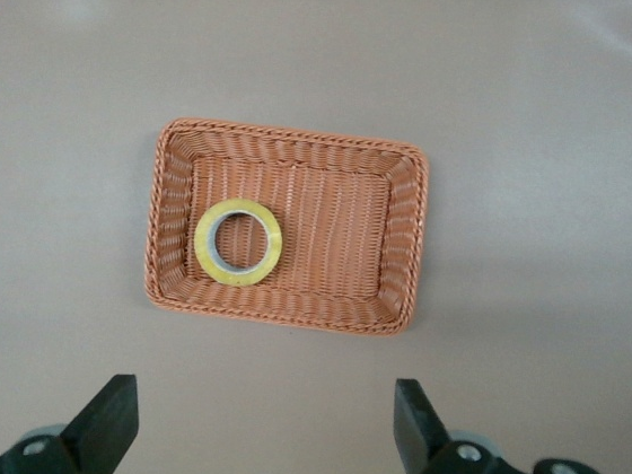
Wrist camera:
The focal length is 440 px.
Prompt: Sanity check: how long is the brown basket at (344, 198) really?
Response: Approximately 34.7cm.

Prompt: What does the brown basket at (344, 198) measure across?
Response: Looks like 24.5cm.

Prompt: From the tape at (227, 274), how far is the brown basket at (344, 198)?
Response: About 19.2cm, straight-line.

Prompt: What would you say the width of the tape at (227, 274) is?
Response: My estimate is 11.2cm.

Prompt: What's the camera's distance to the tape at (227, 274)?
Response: 56.8cm or so.

